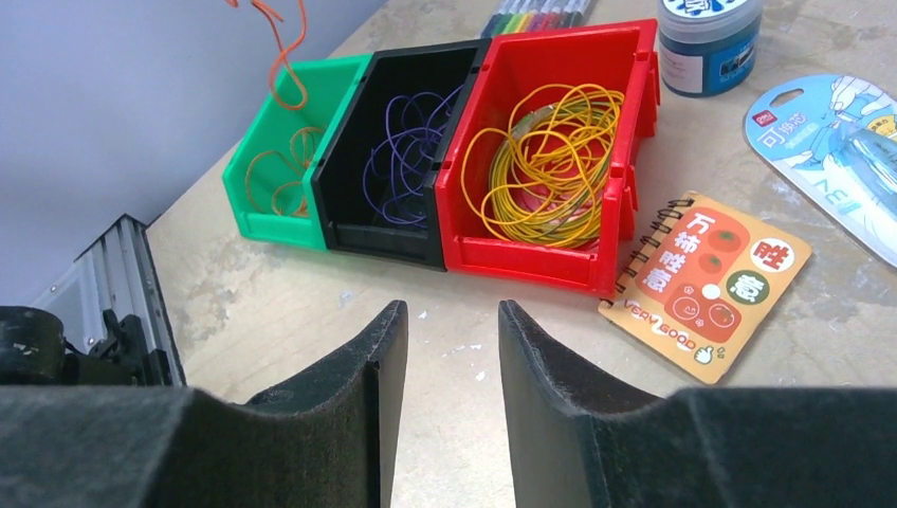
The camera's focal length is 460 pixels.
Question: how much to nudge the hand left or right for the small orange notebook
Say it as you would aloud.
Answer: right: sixteen centimetres

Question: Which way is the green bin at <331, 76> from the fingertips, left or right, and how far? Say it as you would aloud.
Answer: left: twelve centimetres

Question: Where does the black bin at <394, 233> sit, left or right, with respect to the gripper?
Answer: left

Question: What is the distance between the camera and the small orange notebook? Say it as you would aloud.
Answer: twenty-eight centimetres

